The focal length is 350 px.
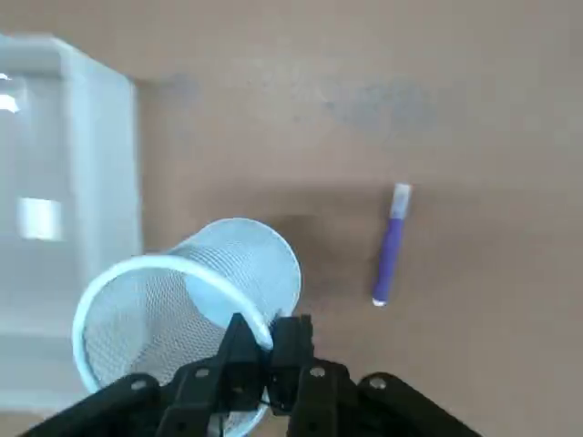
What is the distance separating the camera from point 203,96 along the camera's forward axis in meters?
0.346

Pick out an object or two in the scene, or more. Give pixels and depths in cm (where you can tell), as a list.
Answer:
- pencil holder [182,314]
- box [101,165]: 29.6 cm
- purple marker [392,251]: 36.1 cm

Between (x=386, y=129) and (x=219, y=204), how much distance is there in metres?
0.185

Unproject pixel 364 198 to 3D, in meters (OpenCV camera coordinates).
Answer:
(0.071, -0.025, 0.358)

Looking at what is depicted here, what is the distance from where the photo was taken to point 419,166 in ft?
1.139

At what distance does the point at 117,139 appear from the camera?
0.322m

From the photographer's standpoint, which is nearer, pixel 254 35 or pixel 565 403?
pixel 254 35

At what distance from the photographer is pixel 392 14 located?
319mm

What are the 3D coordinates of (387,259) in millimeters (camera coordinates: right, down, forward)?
(96, 38, 363)

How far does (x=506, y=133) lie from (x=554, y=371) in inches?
10.62

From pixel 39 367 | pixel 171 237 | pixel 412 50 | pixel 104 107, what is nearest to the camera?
pixel 104 107

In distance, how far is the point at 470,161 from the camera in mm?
343

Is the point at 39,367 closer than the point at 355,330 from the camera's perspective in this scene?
No

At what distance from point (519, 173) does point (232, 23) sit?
1.024 feet

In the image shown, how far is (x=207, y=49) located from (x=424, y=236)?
0.284 m

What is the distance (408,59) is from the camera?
0.327 metres

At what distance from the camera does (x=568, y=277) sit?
0.362 m

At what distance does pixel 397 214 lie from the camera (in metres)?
0.355
